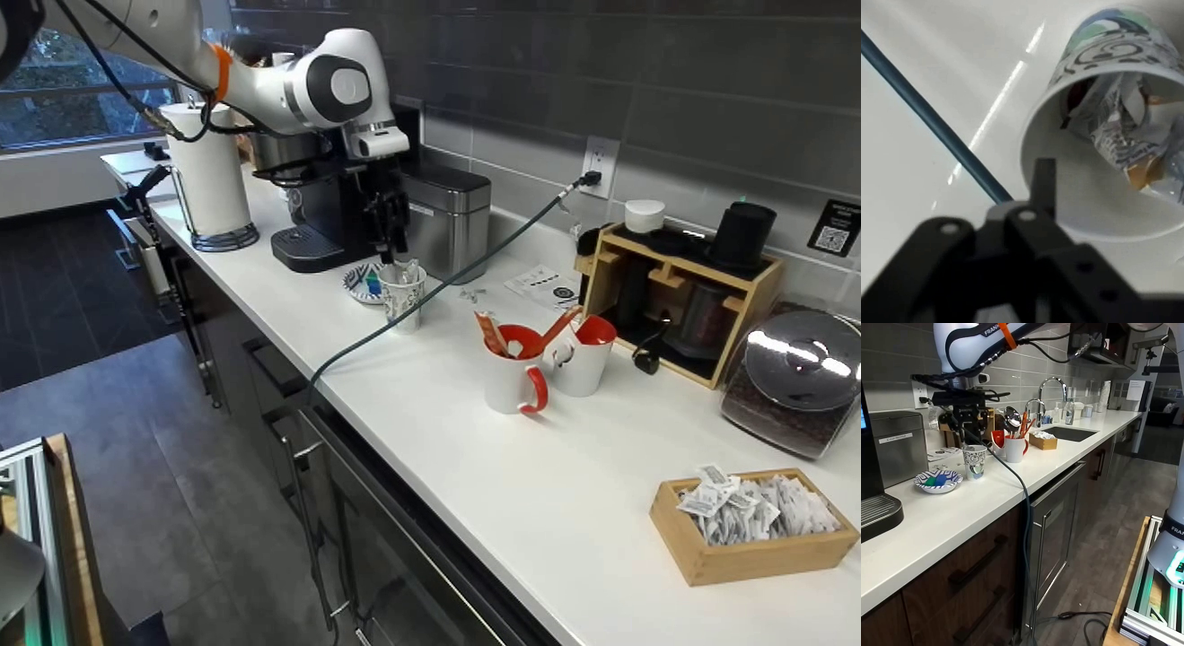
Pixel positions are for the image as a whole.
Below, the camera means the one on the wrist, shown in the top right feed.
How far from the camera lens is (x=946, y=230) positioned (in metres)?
0.12

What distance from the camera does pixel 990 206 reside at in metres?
0.37

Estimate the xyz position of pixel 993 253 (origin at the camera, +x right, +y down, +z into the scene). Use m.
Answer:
(-0.007, 0.022, 0.118)

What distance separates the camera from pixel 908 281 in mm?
100

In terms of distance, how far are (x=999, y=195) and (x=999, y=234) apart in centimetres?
12.7

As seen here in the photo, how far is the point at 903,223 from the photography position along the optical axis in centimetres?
39.8

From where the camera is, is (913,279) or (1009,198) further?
(1009,198)

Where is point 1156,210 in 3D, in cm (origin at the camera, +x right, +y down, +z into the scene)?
(6.8, 2.5, 24.5)

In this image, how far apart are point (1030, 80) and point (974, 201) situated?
0.375 ft

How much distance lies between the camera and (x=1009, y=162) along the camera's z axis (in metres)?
0.34

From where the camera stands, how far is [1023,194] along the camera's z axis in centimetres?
36.1

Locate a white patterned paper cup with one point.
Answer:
(1113,52)

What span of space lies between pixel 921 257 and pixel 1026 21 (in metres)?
0.20

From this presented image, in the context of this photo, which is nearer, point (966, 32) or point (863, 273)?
point (966, 32)

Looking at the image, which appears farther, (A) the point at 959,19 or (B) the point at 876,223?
(B) the point at 876,223

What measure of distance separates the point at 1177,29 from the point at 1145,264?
0.635 ft

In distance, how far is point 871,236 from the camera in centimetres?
41.2

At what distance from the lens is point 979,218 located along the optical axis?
0.38 meters
